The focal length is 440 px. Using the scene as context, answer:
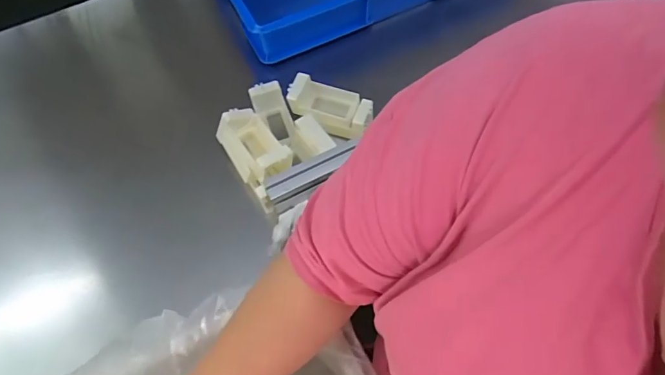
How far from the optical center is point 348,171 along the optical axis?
313mm

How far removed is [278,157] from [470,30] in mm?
599

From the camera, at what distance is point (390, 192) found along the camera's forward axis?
0.867 ft

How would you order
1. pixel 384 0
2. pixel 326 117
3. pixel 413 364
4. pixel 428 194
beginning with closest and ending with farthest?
pixel 428 194 → pixel 413 364 → pixel 326 117 → pixel 384 0

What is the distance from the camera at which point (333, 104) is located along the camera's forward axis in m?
0.722

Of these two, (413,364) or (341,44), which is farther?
(341,44)

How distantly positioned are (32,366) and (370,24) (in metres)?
1.860

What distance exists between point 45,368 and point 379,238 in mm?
2031

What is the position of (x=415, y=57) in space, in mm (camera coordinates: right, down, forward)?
(178, -282, 934)

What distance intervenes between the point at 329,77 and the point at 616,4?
2.297 ft

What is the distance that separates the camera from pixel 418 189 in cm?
24.7

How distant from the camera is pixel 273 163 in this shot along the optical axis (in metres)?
0.605

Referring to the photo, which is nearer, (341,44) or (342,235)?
(342,235)

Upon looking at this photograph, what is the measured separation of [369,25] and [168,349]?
657mm

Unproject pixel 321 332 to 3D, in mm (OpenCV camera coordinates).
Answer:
(-9, 115, 361)

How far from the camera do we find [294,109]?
2.344 feet

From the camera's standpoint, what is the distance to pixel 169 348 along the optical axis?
0.419 m

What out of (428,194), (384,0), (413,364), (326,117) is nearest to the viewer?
(428,194)

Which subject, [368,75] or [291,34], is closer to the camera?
[291,34]

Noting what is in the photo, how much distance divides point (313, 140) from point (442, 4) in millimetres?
436

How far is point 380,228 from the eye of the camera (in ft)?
0.911

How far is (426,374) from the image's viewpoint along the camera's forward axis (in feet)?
0.899

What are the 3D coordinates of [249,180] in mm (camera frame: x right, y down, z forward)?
(-122, -12, 645)
